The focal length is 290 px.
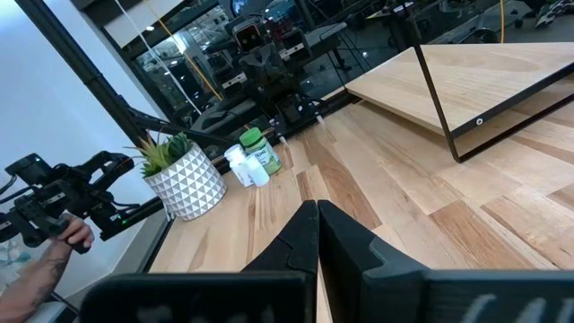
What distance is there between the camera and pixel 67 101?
2612 mm

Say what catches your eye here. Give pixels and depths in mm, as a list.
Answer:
- potted green plant (180, 176): 578 mm

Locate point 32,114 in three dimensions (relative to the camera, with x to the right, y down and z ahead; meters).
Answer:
(-2.174, -0.388, 2.397)

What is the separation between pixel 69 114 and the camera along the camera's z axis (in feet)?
8.56

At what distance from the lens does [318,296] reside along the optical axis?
0.950 ft

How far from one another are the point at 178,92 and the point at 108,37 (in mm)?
904

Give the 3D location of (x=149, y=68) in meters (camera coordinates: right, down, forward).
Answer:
(-1.723, -1.103, 3.450)

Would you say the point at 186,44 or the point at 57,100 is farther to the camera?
the point at 186,44

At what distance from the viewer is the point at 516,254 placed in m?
0.23

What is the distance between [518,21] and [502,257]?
3534 millimetres

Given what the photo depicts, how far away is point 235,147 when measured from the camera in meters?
0.60

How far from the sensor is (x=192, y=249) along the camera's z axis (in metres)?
0.51

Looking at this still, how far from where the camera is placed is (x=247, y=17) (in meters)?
0.58

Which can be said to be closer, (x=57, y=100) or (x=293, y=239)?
(x=293, y=239)

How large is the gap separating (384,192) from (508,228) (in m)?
0.14

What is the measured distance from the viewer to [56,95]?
100.18 inches

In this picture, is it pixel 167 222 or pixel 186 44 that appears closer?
pixel 167 222

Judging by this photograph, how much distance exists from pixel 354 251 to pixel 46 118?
10.611 feet
